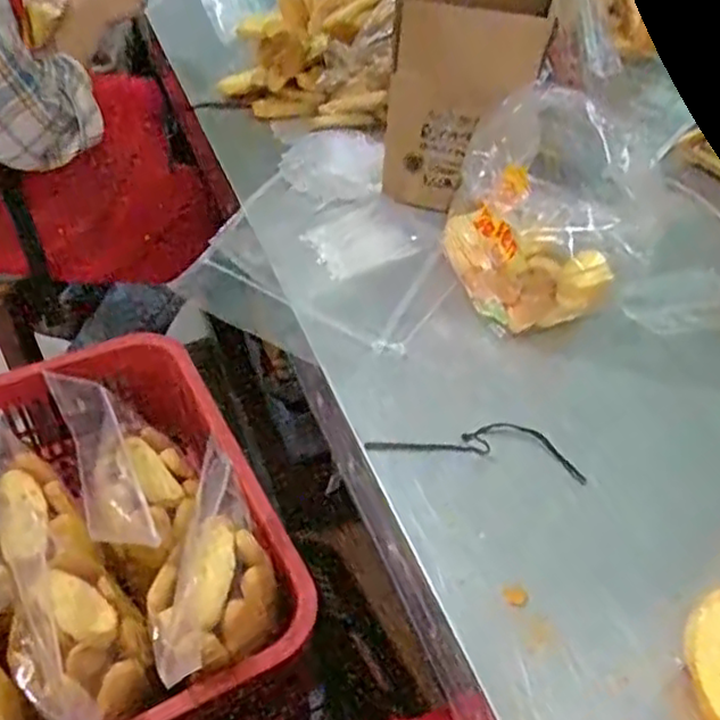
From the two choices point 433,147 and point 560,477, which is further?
point 433,147

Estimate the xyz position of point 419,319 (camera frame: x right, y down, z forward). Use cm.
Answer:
(5.8, -4.0, 70.2)

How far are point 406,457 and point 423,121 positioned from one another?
0.40 meters

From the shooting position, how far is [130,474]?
2.157 feet

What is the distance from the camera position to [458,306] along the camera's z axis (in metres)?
0.72

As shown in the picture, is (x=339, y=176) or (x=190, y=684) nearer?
(x=190, y=684)

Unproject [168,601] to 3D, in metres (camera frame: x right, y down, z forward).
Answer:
(-0.154, 0.195, 0.575)

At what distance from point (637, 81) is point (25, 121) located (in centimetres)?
86.6

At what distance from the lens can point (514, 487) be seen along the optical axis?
56.5 cm

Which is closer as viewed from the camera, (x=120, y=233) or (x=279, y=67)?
(x=279, y=67)

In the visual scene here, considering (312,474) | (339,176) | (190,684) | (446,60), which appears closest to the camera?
(190,684)

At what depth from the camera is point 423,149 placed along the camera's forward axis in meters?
0.81

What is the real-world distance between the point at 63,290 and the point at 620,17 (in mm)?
904

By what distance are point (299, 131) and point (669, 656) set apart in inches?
29.70

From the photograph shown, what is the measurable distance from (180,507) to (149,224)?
1.825 feet

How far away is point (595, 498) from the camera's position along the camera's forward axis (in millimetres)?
569

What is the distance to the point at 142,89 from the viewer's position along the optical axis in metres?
1.24

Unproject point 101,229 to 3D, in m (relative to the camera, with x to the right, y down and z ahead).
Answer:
(-0.374, -0.189, 1.029)

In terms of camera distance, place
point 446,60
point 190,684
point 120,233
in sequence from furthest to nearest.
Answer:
1. point 120,233
2. point 446,60
3. point 190,684

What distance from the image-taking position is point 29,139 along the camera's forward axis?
79.6 centimetres

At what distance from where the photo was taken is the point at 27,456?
0.66 meters

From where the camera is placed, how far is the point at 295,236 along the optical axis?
0.76m

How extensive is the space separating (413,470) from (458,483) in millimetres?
37
